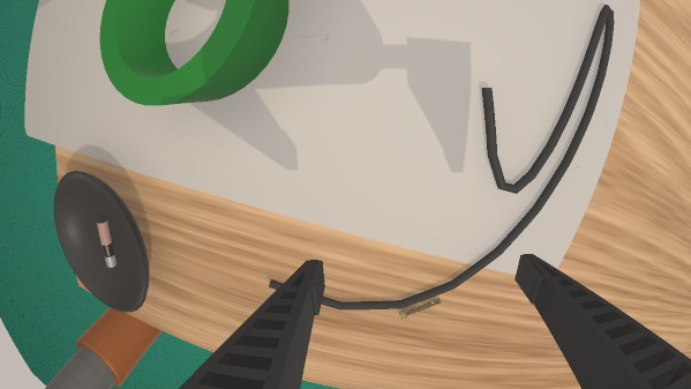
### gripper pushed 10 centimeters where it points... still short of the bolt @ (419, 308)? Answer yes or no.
no

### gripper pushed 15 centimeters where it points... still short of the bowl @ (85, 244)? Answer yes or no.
no

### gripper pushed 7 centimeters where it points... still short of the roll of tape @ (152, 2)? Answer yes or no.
no

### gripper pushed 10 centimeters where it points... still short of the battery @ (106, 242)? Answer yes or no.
no

